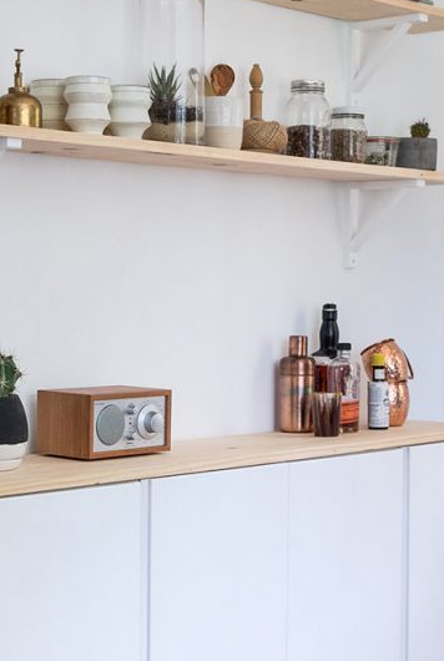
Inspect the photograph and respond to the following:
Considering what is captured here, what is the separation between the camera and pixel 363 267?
10.7 feet

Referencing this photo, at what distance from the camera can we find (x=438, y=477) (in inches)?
115

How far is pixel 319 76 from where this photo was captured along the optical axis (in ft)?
10.1

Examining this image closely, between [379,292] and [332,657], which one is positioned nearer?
[332,657]

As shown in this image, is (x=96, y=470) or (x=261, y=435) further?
(x=261, y=435)

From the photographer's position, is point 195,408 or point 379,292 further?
point 379,292

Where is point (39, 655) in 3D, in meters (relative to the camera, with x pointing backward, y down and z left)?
(-2.04, 0.47, 0.27)

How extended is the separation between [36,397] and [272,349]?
28.2 inches

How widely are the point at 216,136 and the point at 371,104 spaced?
0.77m

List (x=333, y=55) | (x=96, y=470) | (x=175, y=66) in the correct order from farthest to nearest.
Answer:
(x=333, y=55) > (x=175, y=66) > (x=96, y=470)

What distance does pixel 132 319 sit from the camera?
2643mm

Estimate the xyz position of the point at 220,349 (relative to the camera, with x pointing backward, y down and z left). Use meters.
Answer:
(-2.85, 0.04, 0.00)

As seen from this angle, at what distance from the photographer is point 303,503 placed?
256 centimetres

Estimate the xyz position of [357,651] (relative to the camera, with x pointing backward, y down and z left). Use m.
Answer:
(-2.70, 0.62, -0.26)

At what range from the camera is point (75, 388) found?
2487mm

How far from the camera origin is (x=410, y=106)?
3.41m

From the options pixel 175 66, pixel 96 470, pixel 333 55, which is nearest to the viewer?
pixel 96 470

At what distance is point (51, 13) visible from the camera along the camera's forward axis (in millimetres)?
2467

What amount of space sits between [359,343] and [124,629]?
124 cm

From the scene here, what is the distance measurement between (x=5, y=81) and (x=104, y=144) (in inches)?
9.0

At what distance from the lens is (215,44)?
2824 mm

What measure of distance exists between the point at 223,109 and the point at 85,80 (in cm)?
36

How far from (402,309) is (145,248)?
0.92 m
